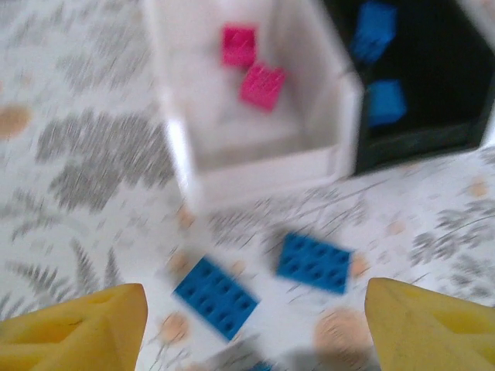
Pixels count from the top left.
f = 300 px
If the blue lego seen at (209, 290) were picked up and set down at the black container seen at (438, 56), which way would it have moved across the image: left or right?
1) right
2) left
1) right
Given that the blue brick seen at (387, 110) won't move, must the blue lego seen at (209, 290) go left or right to reach it?
1) right
2) left
1) right
To get to the black container seen at (438, 56), what vertical direction in the photo does the blue lego seen at (209, 290) need to move in?
1) up
2) down
1) up
If the blue brick seen at (387, 110) were slid to the blue lego seen at (209, 290), which way would it move in the image, down or up?
1) down
2) up
1) down
